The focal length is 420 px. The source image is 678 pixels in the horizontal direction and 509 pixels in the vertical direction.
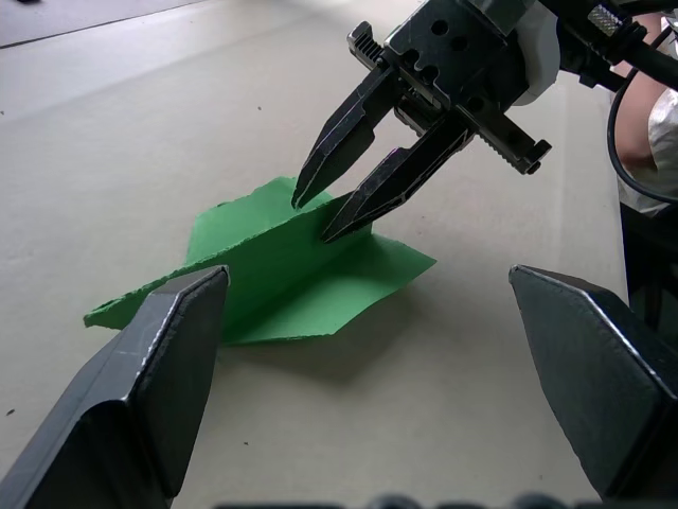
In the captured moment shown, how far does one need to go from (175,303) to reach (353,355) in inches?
4.61

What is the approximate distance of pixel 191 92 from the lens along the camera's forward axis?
0.893ft

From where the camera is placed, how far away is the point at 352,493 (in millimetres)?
144

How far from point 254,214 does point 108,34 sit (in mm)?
191

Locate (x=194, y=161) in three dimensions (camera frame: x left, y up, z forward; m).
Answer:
(0.080, 0.051, 0.233)

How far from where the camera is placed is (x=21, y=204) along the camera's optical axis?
18.3cm

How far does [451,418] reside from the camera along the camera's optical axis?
6.90 inches

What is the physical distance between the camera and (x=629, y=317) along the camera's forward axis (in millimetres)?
69

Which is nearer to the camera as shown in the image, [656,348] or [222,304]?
[656,348]

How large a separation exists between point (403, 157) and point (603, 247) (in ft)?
0.66

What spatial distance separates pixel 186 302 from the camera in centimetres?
7.5

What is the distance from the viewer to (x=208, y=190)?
0.22m

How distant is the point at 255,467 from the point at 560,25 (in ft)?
0.64

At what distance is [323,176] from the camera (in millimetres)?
188

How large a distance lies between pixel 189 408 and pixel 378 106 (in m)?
0.15

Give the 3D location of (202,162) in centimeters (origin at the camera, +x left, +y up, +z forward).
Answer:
(7.6, 5.1, 23.5)

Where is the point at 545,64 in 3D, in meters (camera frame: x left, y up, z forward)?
(-0.079, 0.073, 0.159)

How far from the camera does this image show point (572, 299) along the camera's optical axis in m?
0.08

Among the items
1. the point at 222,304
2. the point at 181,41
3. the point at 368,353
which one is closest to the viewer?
the point at 222,304

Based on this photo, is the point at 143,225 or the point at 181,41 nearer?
the point at 143,225

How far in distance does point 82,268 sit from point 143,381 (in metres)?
0.14

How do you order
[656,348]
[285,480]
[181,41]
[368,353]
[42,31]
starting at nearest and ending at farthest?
[656,348]
[285,480]
[368,353]
[42,31]
[181,41]

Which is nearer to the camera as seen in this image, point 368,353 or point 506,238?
point 368,353
